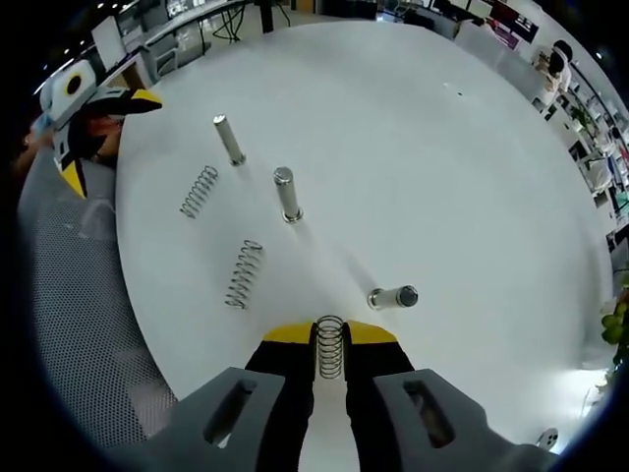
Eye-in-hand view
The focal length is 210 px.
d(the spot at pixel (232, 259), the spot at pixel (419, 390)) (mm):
157
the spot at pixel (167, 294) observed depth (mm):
146
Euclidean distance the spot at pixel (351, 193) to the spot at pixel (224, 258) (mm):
124
